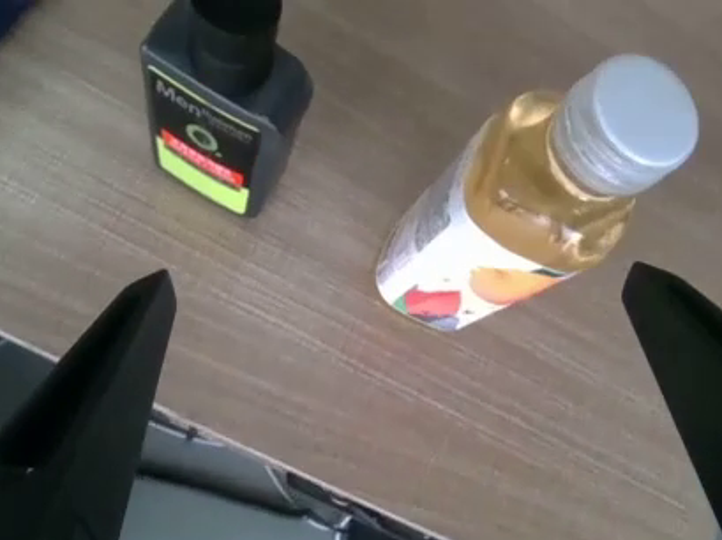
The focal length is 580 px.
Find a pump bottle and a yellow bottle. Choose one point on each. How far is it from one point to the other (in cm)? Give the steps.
Pump bottle: at (221, 97), depth ≈ 22.0 cm
Yellow bottle: at (548, 202), depth ≈ 17.8 cm
Offset in the image plane ≈ 12.0 cm
Depth offset = 22.0 - 17.8 = 4.2 cm
Total distance = √(offset in the image plane² + depth offset²) = √(12.0² + 4.2²) = 12.7 cm
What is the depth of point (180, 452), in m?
0.97
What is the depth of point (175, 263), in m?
0.30
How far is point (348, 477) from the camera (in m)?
0.30
